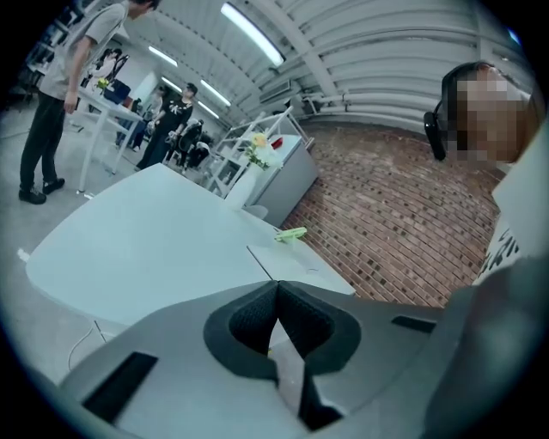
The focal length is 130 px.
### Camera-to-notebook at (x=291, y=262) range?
The notebook at (x=291, y=262) sits 492 mm from the camera.

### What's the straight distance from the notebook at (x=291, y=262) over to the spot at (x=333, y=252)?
The vector from the notebook at (x=291, y=262) to the spot at (x=333, y=252) has a length of 821 mm.

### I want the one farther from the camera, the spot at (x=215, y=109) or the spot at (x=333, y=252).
In terms of distance to the camera, between the spot at (x=215, y=109) and the spot at (x=333, y=252) the larger belongs to the spot at (x=215, y=109).

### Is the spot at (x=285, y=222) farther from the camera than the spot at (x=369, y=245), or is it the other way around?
Between the spot at (x=285, y=222) and the spot at (x=369, y=245), the one lying at greater depth is the spot at (x=285, y=222).

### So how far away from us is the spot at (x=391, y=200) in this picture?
The photo places the spot at (x=391, y=200) at a depth of 933 mm.

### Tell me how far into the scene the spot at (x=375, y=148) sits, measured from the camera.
The distance from the camera to the spot at (x=375, y=148) is 1163 mm.

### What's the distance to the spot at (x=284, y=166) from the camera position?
The range from the camera to the spot at (x=284, y=166) is 1167 mm.

